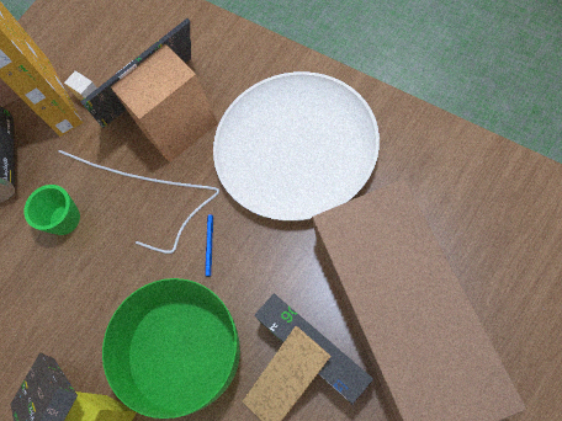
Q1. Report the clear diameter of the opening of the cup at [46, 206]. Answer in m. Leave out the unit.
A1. 0.047

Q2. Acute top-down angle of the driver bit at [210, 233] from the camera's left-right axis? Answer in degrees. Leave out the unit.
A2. 90

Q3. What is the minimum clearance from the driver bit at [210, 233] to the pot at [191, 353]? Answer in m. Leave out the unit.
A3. 0.024

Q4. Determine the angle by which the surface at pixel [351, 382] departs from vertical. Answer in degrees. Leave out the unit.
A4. 90

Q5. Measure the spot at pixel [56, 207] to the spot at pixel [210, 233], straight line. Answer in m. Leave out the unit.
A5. 0.201

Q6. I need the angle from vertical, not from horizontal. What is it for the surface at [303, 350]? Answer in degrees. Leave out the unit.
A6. 60

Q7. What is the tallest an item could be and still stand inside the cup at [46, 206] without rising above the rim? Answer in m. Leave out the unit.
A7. 0.038

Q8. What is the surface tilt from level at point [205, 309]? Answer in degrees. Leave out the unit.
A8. 1

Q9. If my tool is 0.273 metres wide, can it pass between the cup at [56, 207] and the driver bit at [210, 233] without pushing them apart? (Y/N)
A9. N

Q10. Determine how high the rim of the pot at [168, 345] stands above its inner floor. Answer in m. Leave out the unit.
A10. 0.051

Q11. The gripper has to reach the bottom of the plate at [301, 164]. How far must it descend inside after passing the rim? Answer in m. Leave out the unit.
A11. 0.017

